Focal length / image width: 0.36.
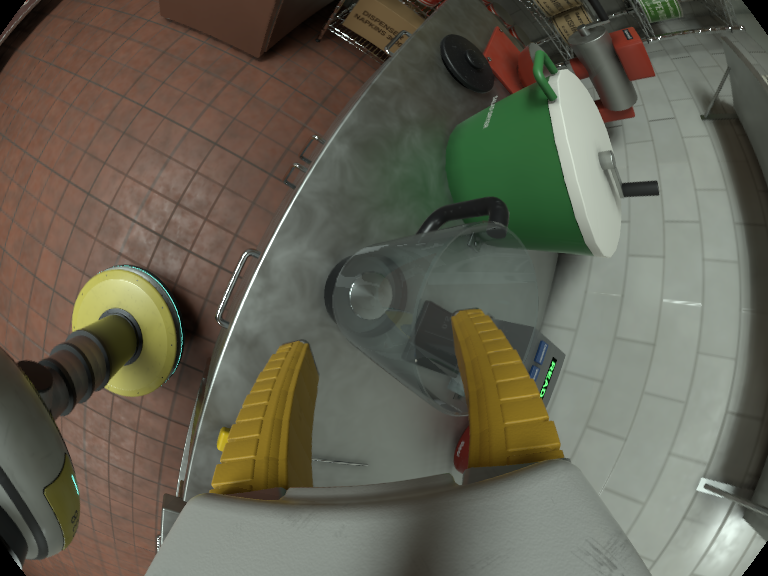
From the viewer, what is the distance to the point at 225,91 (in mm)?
904

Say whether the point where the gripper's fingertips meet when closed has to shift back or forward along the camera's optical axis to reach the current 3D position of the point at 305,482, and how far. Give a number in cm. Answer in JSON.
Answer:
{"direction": "back", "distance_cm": 9.0}

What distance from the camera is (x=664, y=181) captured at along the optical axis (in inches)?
16.18

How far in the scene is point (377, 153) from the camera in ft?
1.15

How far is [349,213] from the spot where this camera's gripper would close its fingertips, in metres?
0.22

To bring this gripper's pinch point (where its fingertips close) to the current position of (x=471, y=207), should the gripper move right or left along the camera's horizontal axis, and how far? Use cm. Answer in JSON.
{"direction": "right", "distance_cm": 8.3}

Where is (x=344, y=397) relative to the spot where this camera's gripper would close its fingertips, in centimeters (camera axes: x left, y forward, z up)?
(5.3, 19.2, -11.3)

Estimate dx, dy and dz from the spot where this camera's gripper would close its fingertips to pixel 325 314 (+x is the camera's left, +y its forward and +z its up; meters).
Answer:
(0.071, 0.171, 0.004)

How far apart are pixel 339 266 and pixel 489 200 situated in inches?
7.21

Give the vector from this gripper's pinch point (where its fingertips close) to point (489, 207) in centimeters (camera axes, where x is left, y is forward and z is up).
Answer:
(-9.3, 5.9, 10.7)

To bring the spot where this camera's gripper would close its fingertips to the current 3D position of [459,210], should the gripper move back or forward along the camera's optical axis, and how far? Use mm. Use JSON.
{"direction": "forward", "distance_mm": 95}

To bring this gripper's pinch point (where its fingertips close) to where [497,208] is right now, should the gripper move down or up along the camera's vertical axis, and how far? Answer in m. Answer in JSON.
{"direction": "up", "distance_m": 0.104}

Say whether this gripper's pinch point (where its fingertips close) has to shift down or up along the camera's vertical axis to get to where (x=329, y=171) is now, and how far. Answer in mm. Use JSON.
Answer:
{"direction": "up", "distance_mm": 182}

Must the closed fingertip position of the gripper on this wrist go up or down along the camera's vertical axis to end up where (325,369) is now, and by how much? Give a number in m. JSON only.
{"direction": "down", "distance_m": 0.068}

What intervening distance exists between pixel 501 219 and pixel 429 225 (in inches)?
3.79

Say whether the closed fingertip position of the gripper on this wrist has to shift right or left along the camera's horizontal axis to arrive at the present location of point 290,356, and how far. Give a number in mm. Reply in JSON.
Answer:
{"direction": "left", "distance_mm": 49}

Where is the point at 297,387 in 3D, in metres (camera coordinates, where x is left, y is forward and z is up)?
(0.039, 0.114, -0.044)

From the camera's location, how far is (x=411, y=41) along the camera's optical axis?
0.36 m

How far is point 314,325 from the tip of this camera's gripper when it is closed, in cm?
18.5
